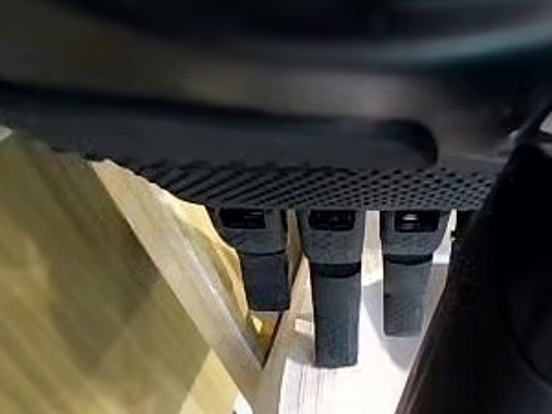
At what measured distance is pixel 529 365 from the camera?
0.05 metres

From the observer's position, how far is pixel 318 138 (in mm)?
64

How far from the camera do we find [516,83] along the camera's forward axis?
54mm

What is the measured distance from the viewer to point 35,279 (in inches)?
13.97

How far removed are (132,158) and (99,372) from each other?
1.102ft

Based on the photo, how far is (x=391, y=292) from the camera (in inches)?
6.60

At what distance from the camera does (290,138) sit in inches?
2.57

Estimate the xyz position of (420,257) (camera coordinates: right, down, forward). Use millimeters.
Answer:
(41, 14, 153)

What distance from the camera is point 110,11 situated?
60 millimetres

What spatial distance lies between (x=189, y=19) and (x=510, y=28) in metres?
0.03

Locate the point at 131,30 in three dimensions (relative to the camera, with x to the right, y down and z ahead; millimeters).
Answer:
(-13, -16, 61)

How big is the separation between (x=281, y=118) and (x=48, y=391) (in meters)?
0.33

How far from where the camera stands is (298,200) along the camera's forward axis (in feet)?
0.33

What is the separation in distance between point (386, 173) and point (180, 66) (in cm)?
3.0

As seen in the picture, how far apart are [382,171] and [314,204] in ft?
0.10

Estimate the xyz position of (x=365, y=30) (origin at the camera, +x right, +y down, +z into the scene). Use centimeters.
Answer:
(0.9, -1.6, 5.5)

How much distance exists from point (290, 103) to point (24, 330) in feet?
1.05

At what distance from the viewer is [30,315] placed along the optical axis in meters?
0.34
